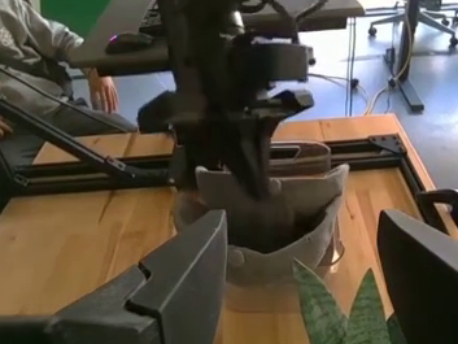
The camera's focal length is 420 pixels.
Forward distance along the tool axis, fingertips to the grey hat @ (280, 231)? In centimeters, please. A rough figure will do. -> 28 centimeters
